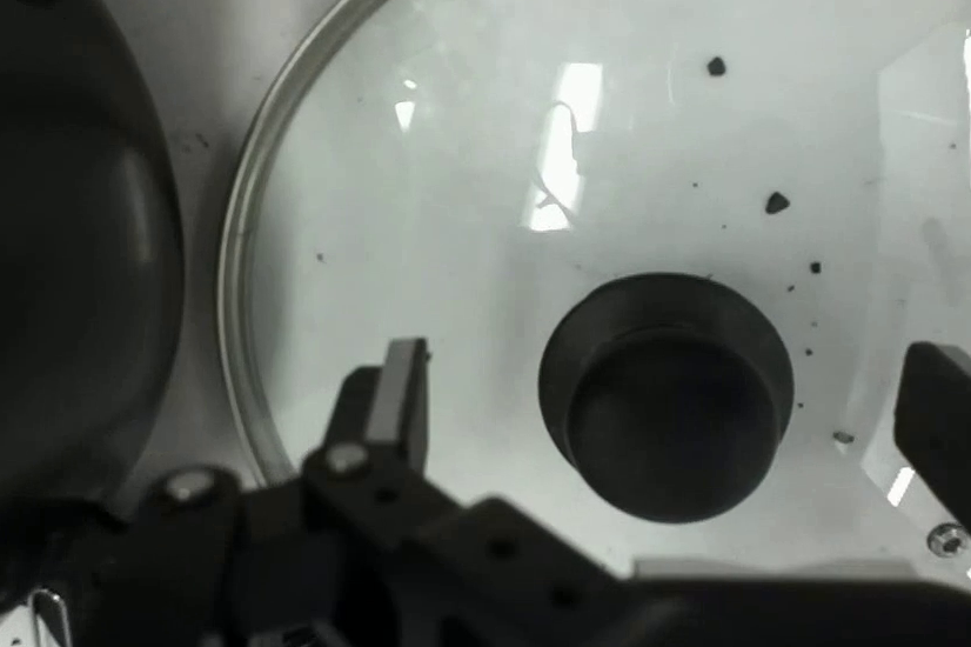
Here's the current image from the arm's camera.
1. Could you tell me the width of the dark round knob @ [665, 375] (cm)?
roughly 6.3 cm
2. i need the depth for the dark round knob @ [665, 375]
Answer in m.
roughly 0.197 m
